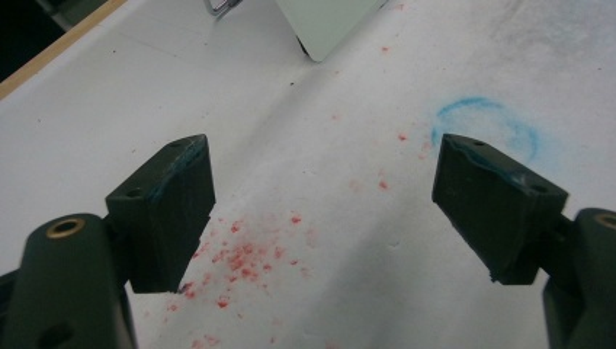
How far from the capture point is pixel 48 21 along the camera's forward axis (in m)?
1.272

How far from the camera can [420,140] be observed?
0.530 ft

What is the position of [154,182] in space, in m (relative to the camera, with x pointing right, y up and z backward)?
(-0.038, -0.002, -0.078)

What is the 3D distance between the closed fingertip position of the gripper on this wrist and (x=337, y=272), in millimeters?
57

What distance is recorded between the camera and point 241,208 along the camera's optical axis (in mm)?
168

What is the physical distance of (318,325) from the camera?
0.422ft

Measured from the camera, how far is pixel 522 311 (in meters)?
0.113

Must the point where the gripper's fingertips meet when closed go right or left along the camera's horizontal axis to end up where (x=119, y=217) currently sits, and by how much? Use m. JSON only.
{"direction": "left", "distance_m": 0.049}

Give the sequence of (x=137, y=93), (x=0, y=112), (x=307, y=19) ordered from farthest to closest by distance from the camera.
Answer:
(x=0, y=112) → (x=137, y=93) → (x=307, y=19)

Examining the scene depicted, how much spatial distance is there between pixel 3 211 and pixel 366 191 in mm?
250

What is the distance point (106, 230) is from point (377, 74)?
6.58 inches

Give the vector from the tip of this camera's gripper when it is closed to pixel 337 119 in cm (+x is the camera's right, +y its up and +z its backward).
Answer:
(1.2, 2.7, -7.5)

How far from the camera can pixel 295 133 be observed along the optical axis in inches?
7.31

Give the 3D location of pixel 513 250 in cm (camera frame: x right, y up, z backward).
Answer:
(5.0, -1.8, -7.6)

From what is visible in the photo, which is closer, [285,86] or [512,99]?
[512,99]

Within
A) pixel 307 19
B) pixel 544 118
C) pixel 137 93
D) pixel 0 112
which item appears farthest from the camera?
pixel 0 112

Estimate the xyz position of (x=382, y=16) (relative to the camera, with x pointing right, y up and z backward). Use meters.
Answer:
(0.052, 0.111, -0.221)

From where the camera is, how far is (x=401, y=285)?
5.06 inches

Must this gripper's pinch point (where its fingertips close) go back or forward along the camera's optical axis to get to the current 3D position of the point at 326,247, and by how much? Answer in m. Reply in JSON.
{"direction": "forward", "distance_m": 0.037}

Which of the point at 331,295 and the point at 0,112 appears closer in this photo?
the point at 331,295

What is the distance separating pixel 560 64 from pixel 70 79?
381 millimetres

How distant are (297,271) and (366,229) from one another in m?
0.037

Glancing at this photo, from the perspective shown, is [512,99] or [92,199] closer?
[512,99]

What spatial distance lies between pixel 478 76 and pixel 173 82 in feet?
0.702

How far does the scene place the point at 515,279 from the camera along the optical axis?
8.0 centimetres

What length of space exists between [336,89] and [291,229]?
93 mm

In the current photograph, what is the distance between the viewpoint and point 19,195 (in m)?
0.224
